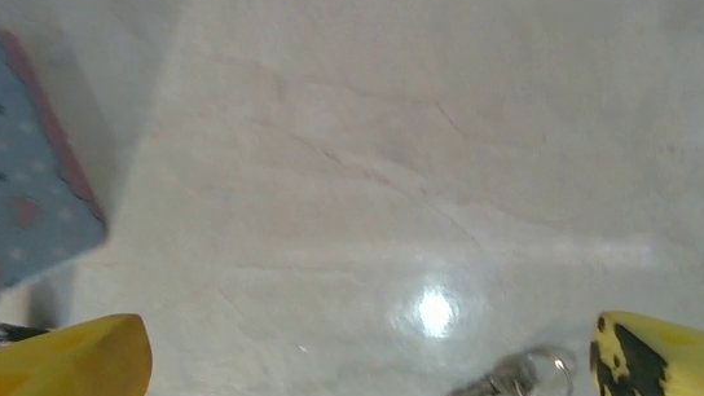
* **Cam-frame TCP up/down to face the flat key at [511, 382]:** down
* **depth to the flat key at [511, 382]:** 203 millimeters
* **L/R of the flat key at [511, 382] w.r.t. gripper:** right
